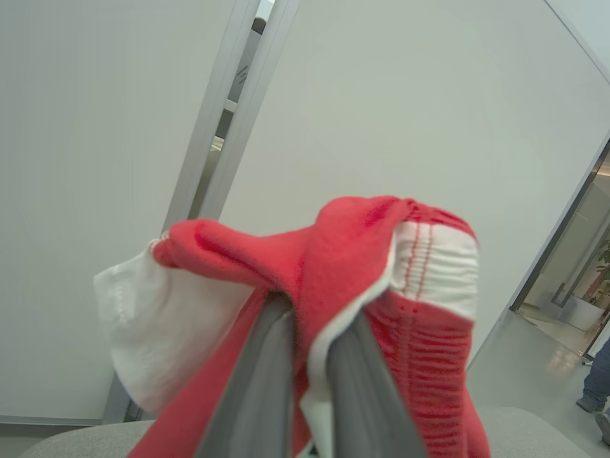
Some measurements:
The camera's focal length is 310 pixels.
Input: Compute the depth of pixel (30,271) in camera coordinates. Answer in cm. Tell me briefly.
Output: Maybe 49.1 cm.
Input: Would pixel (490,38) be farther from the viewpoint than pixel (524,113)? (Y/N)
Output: N
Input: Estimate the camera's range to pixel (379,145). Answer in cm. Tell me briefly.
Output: It's 59.9 cm away.
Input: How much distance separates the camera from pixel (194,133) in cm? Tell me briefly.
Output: About 49.8 cm.
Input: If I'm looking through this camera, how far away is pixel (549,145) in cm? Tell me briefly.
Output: Somewhere near 74.3 cm.
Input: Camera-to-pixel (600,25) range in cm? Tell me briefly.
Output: Estimated at 65.7 cm.
